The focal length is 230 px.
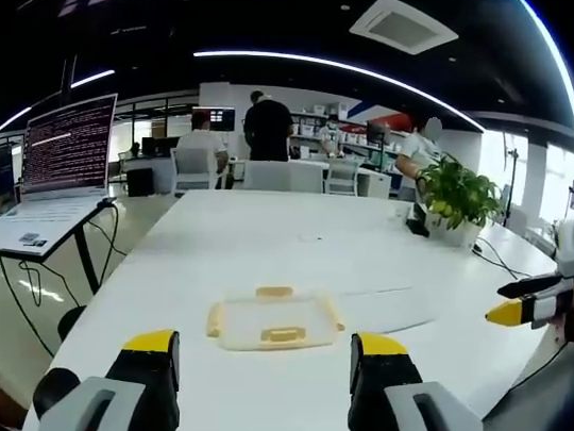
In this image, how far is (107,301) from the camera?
283 millimetres

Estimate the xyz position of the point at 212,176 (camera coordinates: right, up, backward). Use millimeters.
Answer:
(-779, 421, -2252)

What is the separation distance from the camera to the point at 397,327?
315 millimetres

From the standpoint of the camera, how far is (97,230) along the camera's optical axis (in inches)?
86.31

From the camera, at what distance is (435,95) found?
12.579 feet

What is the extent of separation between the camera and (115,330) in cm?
23.2

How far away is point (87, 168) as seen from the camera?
13.74 inches

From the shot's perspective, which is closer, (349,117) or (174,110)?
(174,110)

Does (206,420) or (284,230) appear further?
(284,230)

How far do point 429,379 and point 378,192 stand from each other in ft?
11.18

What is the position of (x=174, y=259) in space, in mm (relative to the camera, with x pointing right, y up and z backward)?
(-251, -96, -455)

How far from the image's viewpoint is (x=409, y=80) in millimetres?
3644

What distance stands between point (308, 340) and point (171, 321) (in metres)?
0.21

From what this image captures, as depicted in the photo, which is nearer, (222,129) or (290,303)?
(290,303)

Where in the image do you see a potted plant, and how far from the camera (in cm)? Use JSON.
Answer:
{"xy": [456, 195], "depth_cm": 63.8}

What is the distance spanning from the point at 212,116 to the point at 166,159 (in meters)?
1.58

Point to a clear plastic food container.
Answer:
[273,321]

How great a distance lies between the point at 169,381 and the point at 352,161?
3.38 metres

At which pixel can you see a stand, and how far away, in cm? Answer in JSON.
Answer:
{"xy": [86, 259], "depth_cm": 47.5}

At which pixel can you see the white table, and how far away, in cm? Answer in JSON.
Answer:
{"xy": [249, 232], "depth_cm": 63.9}

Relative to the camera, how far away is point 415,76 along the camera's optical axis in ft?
11.21
